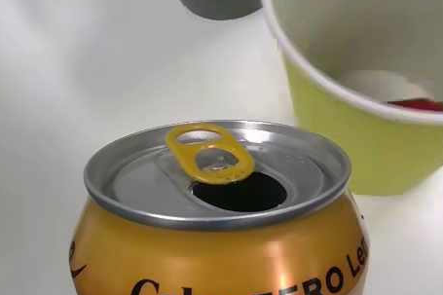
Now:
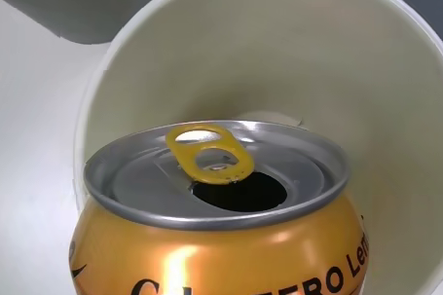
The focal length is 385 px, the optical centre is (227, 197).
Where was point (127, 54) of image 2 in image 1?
out of view
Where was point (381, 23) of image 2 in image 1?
out of view
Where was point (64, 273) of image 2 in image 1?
hidden
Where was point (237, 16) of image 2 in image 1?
out of view
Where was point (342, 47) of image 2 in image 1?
out of view
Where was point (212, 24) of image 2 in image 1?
out of view
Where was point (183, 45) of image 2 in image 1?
out of view
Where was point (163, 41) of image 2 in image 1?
out of view
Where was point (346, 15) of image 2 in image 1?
out of view
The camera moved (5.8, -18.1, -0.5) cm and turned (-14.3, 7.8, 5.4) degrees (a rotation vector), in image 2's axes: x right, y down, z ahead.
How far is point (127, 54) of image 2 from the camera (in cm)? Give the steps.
Match in image 1: out of view, so can't triangulate
Estimated depth ≈ 21.1 cm
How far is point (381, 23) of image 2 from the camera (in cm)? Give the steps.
Match in image 1: out of view, so can't triangulate
Estimated depth ≈ 20.8 cm
